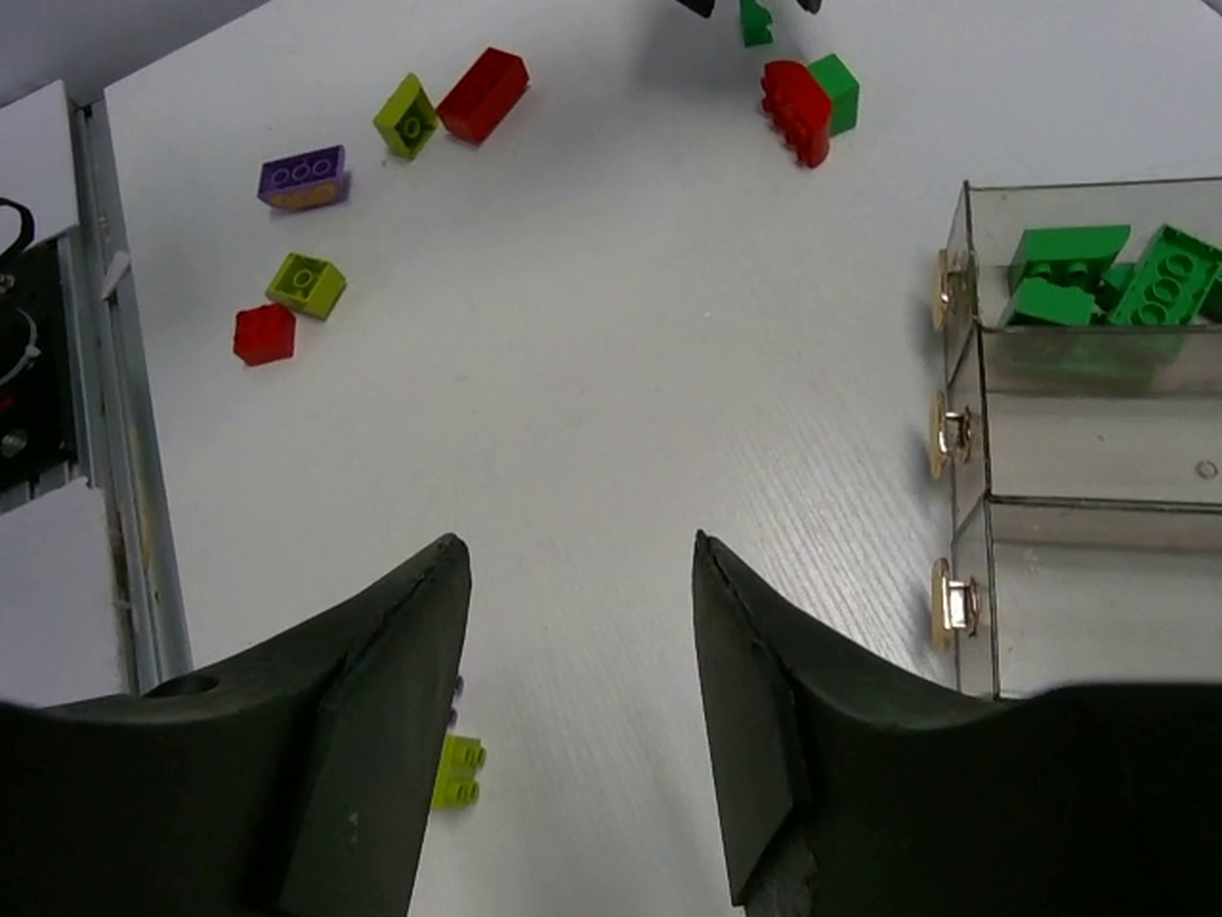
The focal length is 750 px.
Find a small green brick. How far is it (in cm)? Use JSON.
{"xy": [829, 71], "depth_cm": 43.9}
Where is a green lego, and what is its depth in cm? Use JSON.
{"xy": [405, 123], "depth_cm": 51.6}
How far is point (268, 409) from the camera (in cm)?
47.8
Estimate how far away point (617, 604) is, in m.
0.38
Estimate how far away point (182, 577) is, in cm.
44.5
